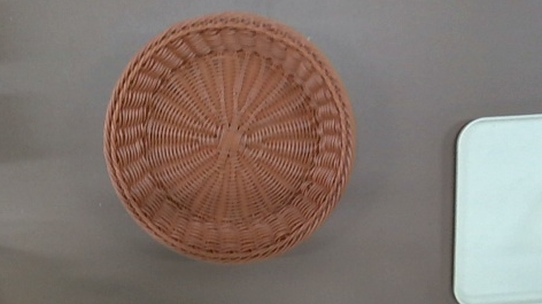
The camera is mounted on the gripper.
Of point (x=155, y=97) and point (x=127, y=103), point (x=127, y=103) is higher.
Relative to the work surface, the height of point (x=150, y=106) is 0.017 m.
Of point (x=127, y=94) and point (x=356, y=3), point (x=356, y=3) is lower.
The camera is 0.573 m above the work surface.
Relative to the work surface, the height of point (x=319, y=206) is 0.051 m.
